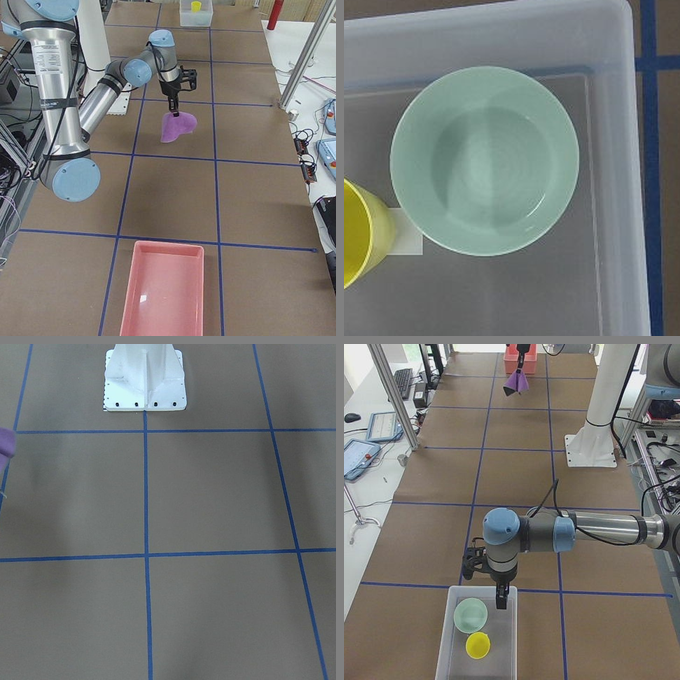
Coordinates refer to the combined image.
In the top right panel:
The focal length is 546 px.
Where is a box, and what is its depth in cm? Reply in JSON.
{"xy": [631, 229], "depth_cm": 29.5}
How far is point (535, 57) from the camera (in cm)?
35.3
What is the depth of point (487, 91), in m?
0.366
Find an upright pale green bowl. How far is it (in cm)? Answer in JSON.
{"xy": [485, 160], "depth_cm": 38.5}
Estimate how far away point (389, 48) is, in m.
0.327
